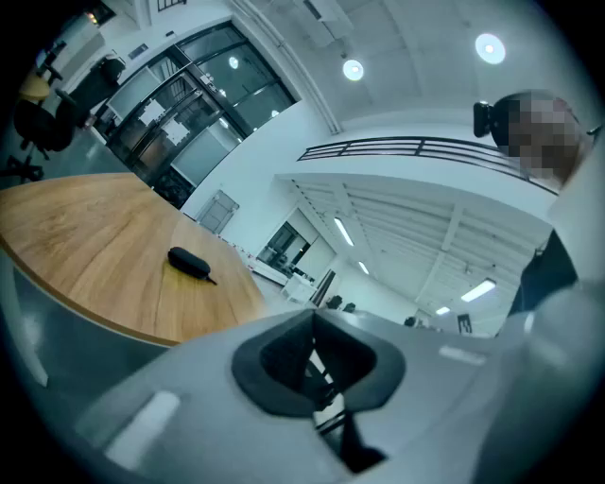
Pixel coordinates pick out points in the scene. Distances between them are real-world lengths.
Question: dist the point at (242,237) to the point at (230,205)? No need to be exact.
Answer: 84 cm.

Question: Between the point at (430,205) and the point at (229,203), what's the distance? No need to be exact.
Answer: 360 cm.

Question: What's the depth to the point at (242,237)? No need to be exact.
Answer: 333 cm.

